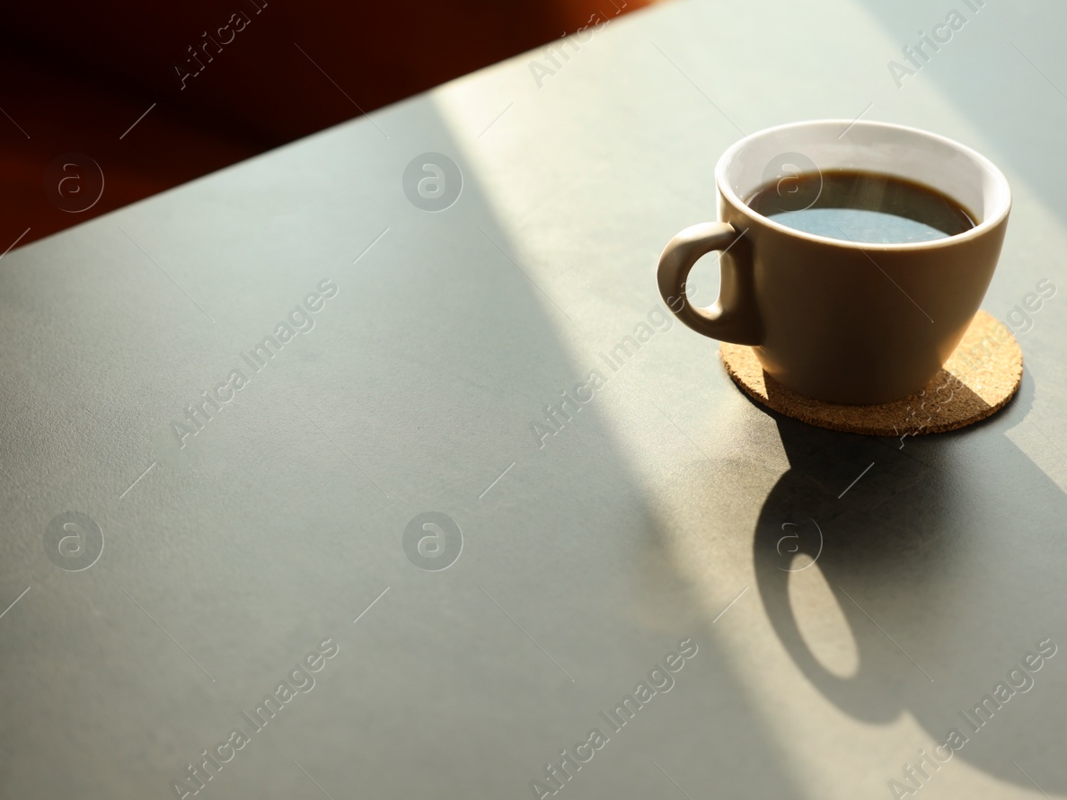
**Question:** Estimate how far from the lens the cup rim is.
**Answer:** 549 mm.

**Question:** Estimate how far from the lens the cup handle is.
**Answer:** 579 mm.

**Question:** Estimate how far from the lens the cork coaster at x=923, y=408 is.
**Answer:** 587 mm.

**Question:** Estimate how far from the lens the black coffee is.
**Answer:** 592 mm.

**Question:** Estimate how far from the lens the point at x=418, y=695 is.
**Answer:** 503 mm.

